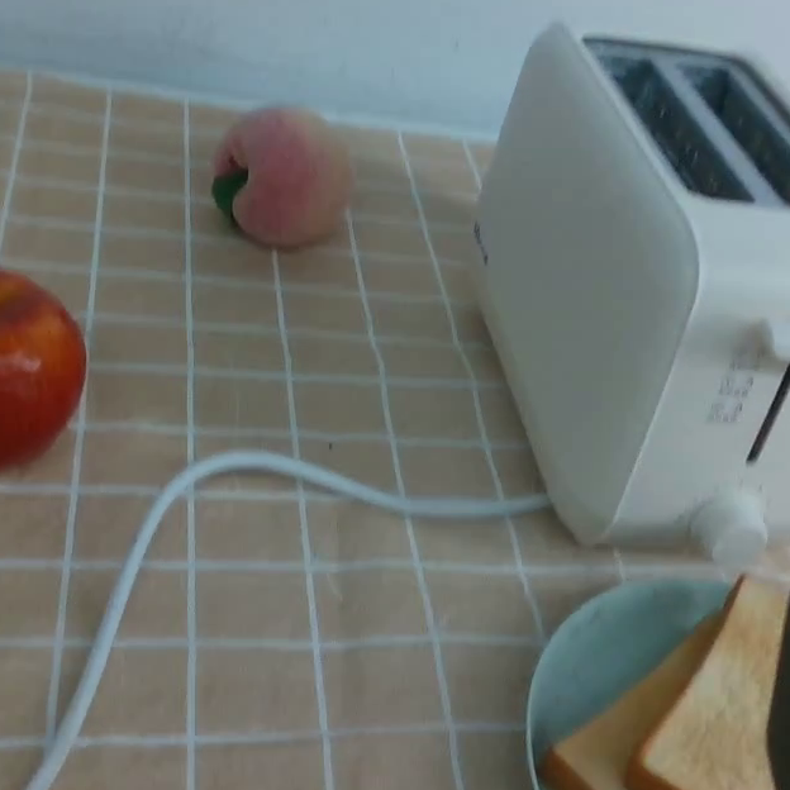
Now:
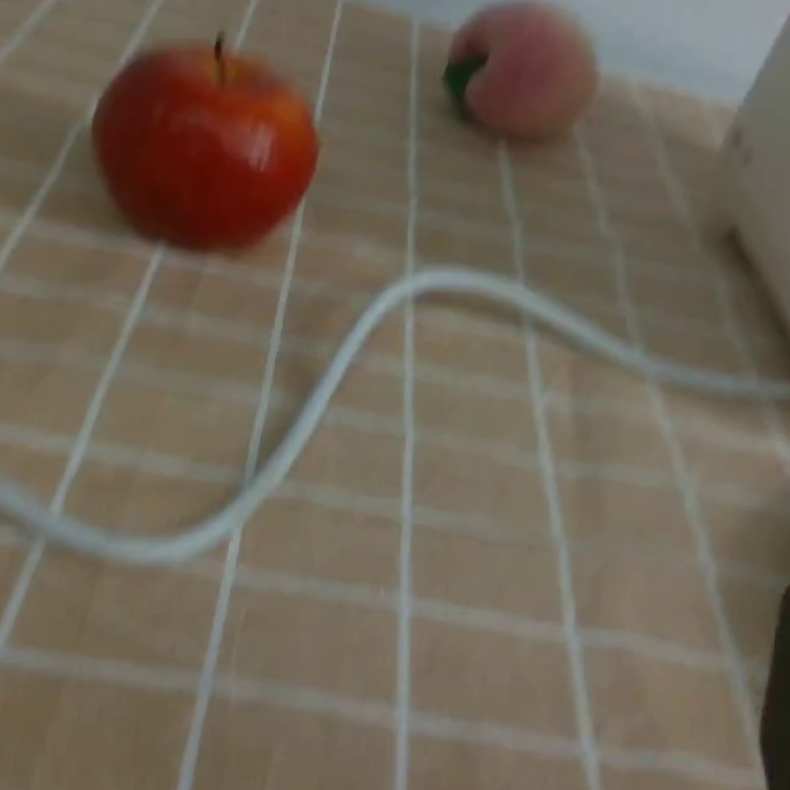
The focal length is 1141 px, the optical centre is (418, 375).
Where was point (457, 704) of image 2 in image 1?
out of view
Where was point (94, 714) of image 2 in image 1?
out of view
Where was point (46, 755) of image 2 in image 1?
out of view
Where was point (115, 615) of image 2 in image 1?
out of view
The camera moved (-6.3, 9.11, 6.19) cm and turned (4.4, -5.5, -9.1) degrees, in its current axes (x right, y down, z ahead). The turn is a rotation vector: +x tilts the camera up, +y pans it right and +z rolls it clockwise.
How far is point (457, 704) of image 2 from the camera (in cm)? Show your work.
Match in image 1: out of view, so can't triangulate
Estimated depth ~ 29.7 cm
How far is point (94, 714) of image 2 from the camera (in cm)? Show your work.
Match in image 1: out of view, so can't triangulate
Estimated depth ~ 26.1 cm
